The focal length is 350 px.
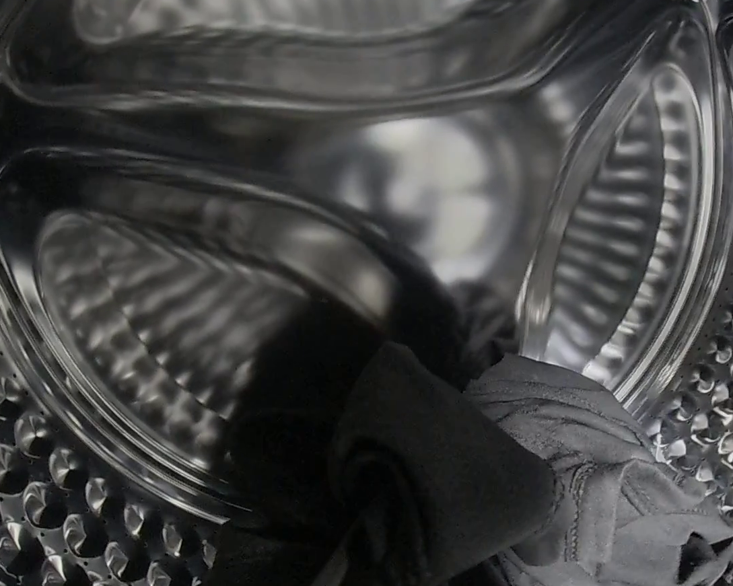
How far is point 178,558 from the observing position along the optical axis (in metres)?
0.167

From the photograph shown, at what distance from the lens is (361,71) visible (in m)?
0.132

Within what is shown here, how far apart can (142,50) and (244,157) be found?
0.237 feet

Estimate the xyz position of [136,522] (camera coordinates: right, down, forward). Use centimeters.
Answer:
(-14.6, 13.7, 16.8)

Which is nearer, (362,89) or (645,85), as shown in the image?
(362,89)

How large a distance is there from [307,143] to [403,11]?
71 mm

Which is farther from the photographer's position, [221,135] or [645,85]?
[645,85]

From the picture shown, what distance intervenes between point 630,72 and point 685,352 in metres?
0.222

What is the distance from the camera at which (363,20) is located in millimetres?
126

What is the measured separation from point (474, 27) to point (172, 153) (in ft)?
0.463

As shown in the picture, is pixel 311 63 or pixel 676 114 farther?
pixel 676 114

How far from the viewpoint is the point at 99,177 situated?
0.457ft

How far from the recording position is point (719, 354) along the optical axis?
19.3 cm

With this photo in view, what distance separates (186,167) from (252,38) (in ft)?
0.197

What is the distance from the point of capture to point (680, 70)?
0.170m

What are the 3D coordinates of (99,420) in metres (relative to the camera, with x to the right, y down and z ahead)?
(-0.169, 0.075, 0.181)

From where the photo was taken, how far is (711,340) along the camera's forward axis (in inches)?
7.96

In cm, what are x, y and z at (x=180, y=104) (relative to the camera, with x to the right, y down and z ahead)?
(-7.8, -7.9, 12.9)

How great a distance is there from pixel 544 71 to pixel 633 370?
241 millimetres

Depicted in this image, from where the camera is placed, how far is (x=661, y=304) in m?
0.227

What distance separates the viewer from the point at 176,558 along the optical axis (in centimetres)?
16.6
